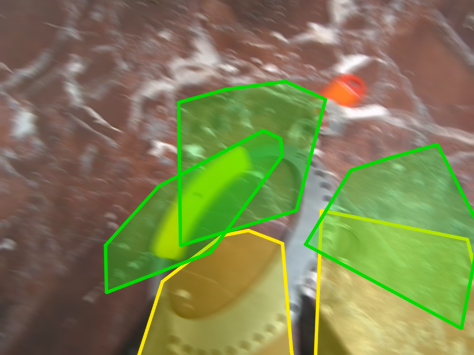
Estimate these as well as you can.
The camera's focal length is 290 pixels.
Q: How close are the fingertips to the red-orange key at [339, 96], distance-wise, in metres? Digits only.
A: 0.161
